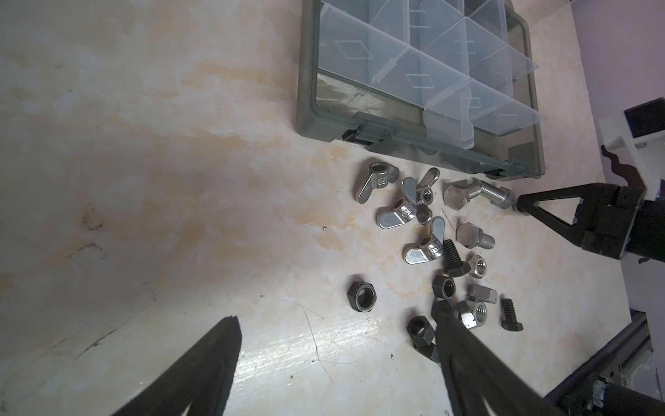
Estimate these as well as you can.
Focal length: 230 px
To measure how far the silver nut at column 479, row 292 is from the gripper, holding the tape's zero end at the silver nut at column 479, row 292, which way would the tape run as seen from the camera, right or left? Format: JSON
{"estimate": "left"}
If the black nut at column 361, row 293 and the silver nut at column 479, row 292 traded places in a tray, with the silver nut at column 479, row 292 moving to where the black nut at column 361, row 293 is, which way in the image would the silver nut at column 479, row 292 move, right or left? Format: JSON
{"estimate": "left"}
Suppose the image is mirrored across its horizontal midline. Is the black screw at column 511, row 325 then left or right of centre? Format: JSON
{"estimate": "right"}
